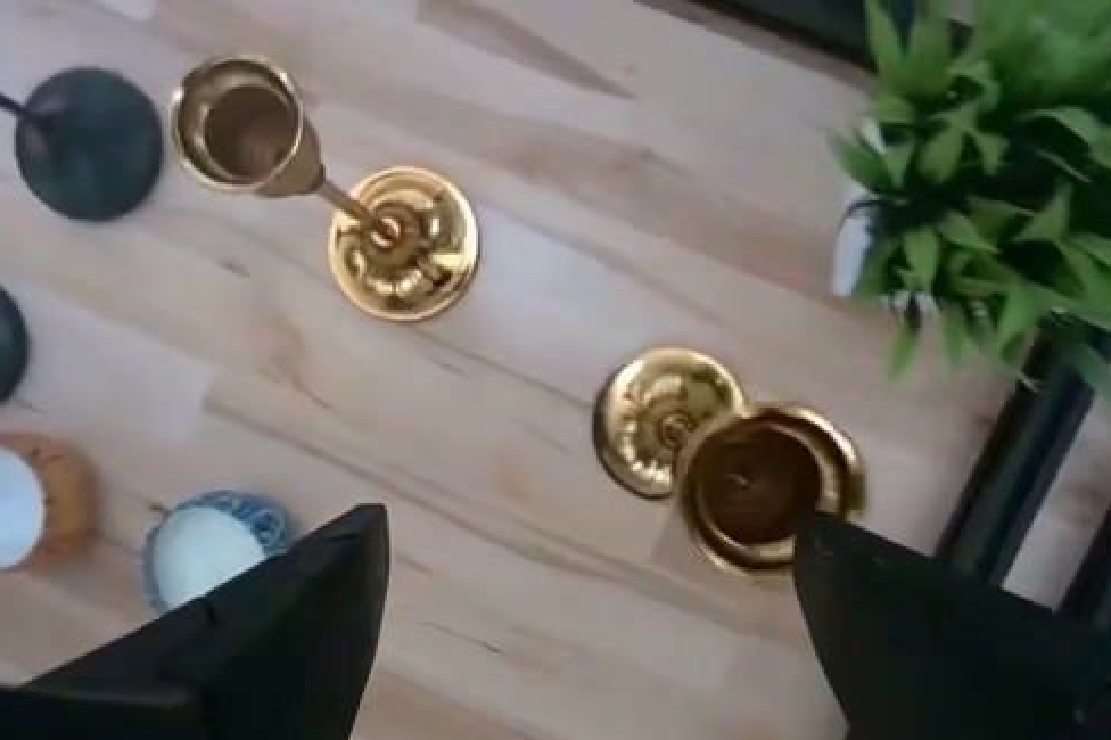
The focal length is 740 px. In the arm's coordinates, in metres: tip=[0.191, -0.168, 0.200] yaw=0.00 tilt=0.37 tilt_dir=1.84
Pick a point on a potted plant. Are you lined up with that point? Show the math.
Potted plant: at (1048, 158)
Going straight down, the gripper lands at: (599, 453)
Offset right in the image ≈ 0.106 m
Offset up in the image ≈ 0.079 m
Image right, in the arm's axes = (cos(yaw), sin(yaw)) = (cos(0.00), sin(0.00)) = (1.000, 0.000)
Image up, in the arm's axes = (-sin(yaw), cos(yaw)) = (0.000, 1.000)
Move = offset right × image right + offset up × image up = 0.106 × (1.000, 0.000) + 0.079 × (0.000, 1.000) = (0.106, 0.079) m
Target = tip + move = (0.191, -0.168) + (0.106, 0.079) = (0.297, -0.089) m
Distance to move = √(0.106² + 0.079²) = 0.132 m
Lined up (within 0.02 m)? 0.132 ≥ 0.02, so no
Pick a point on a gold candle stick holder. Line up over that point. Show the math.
Gold candle stick holder: at (754, 465)
Going straight down, the gripper lands at: (599, 453)
Offset right in the image ≈ 0.065 m
Offset up in the image ≈ -0.004 m
Image right, in the arm's axes = (cos(yaw), sin(yaw)) = (cos(0.00), sin(0.00)) = (1.000, 0.000)
Image up, in the arm's axes = (-sin(yaw), cos(yaw)) = (0.000, 1.000)
Move = offset right × image right + offset up × image up = 0.065 × (1.000, 0.000) + (-0.004) × (0.000, 1.000) = (0.065, -0.004) m
Target = tip + move = (0.191, -0.168) + (0.065, -0.004) = (0.256, -0.172) m
Distance to move = √(0.065² + (-0.004)²) = 0.065 m
Lined up to begin with (within 0.02 m)? 0.065 ≥ 0.02, so no
